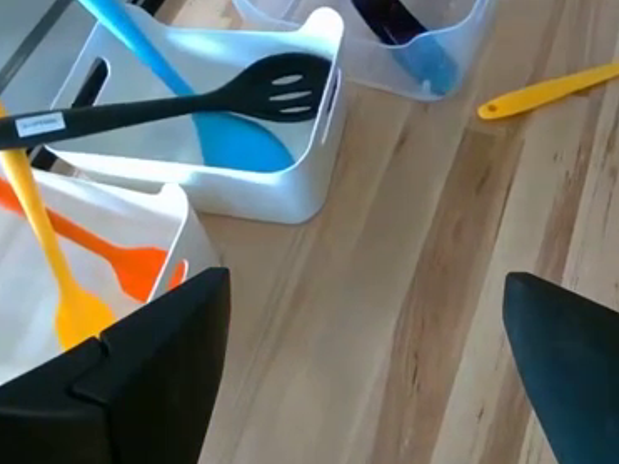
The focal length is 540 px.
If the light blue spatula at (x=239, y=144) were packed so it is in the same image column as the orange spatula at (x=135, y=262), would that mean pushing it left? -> yes
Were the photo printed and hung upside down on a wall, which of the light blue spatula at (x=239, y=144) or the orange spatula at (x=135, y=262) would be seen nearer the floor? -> the light blue spatula
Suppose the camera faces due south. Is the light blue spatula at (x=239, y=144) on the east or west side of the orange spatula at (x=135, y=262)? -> west
